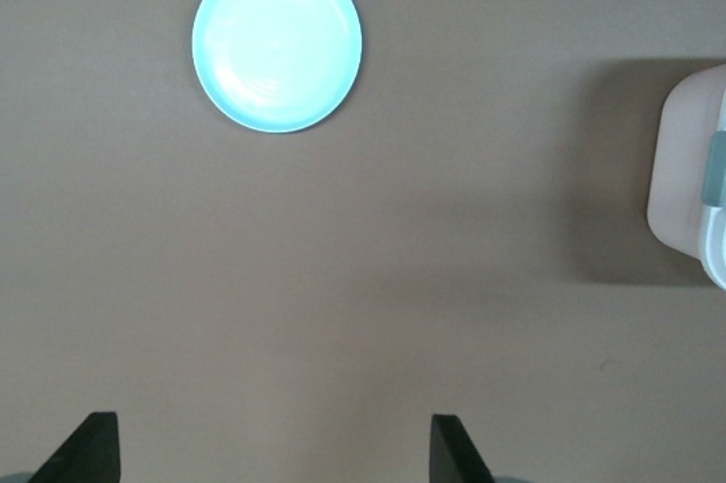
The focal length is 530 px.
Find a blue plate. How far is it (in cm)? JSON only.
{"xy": [277, 41], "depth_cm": 58.5}
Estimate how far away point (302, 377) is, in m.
0.672
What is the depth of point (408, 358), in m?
0.662
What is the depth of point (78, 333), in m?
0.672
